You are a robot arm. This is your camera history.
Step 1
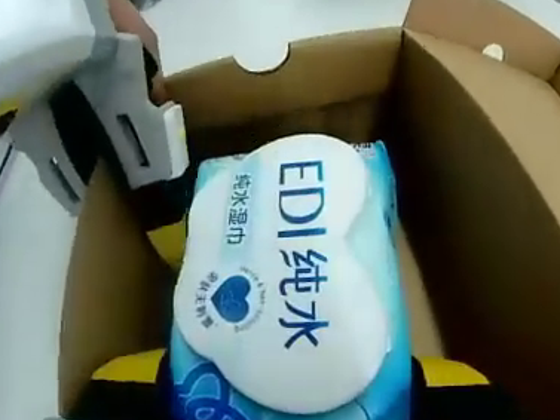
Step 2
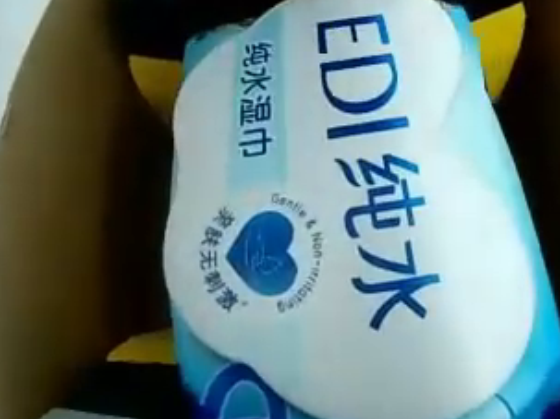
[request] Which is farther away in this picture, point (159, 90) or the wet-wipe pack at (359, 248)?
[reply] point (159, 90)
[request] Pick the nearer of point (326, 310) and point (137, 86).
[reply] point (326, 310)
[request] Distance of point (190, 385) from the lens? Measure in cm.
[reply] 7.9
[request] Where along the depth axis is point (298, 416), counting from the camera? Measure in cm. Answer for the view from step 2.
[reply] 6.9
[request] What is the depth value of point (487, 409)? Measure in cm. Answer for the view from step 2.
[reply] 6.2
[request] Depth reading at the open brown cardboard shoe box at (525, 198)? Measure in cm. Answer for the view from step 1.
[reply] 8.0
